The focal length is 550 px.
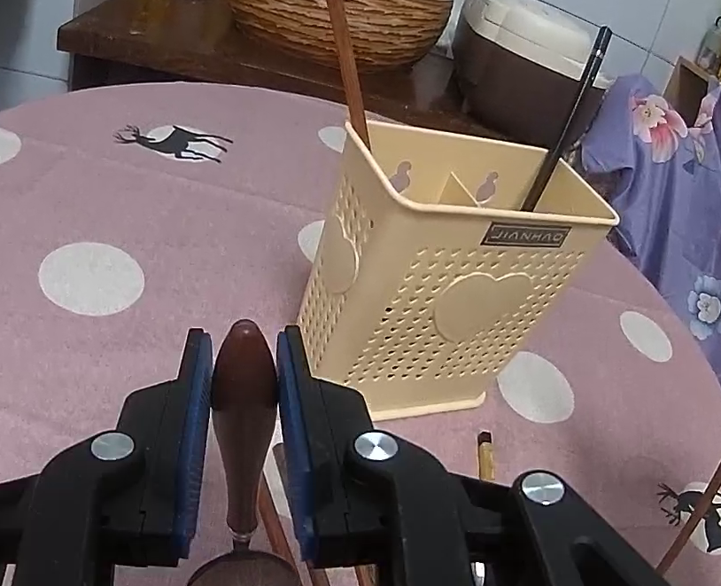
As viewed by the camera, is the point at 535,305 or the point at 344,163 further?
the point at 535,305

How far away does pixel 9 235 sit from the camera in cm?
31.8

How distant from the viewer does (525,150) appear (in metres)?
0.299

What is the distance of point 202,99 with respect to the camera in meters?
0.560

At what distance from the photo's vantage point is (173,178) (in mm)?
433

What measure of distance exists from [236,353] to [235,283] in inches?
10.11

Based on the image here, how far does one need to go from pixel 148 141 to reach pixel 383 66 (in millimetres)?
443

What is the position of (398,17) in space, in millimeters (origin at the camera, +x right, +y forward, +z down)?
(67, 701, -384)

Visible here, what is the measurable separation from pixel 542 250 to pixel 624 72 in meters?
1.195

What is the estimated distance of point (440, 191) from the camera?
0.292 meters

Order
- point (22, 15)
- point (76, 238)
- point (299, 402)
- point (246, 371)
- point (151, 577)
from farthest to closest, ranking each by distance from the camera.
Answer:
point (22, 15) → point (76, 238) → point (151, 577) → point (246, 371) → point (299, 402)

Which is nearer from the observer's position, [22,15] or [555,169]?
[555,169]

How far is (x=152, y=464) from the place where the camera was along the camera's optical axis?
75 mm

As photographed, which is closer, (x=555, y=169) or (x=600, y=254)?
(x=555, y=169)

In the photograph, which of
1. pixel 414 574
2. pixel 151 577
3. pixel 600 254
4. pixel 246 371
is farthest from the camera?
pixel 600 254

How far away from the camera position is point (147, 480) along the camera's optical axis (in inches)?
2.82

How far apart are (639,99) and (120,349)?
34.67 inches

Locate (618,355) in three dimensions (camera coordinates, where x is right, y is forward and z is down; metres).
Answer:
(0.236, 0.453, 0.063)

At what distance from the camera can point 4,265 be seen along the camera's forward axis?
0.299 meters

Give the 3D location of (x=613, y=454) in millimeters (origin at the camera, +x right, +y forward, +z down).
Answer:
(191, 362, 123)

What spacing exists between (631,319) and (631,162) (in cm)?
36.6

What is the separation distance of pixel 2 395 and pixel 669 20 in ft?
4.794

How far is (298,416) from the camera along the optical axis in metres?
0.090
